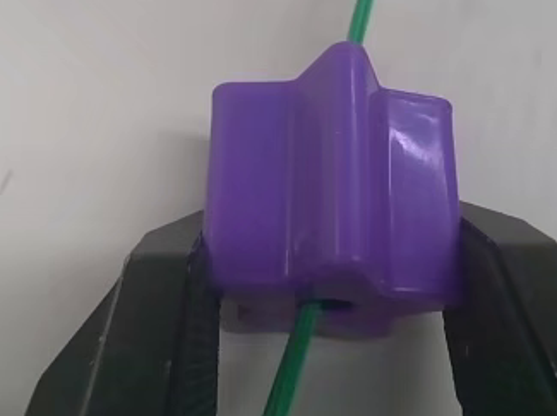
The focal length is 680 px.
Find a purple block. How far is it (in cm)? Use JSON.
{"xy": [329, 180], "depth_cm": 7.9}
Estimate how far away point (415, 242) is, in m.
0.082
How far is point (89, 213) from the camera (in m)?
0.106
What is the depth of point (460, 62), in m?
0.116
